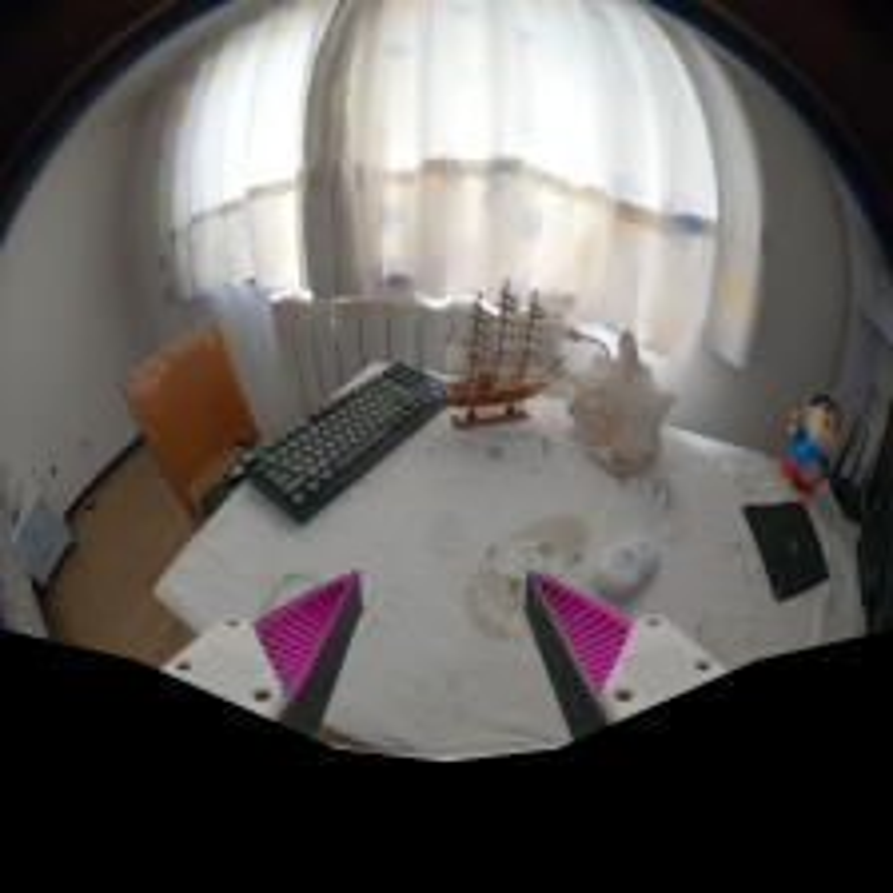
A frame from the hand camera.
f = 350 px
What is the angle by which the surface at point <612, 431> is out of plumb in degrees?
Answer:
approximately 14°
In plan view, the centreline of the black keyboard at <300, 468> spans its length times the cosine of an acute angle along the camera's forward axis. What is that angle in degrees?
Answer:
approximately 31°
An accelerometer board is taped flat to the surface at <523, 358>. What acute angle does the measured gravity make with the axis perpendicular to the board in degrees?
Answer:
approximately 86°
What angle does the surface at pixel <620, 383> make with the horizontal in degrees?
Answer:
approximately 55°
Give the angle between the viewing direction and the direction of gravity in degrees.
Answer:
approximately 51°
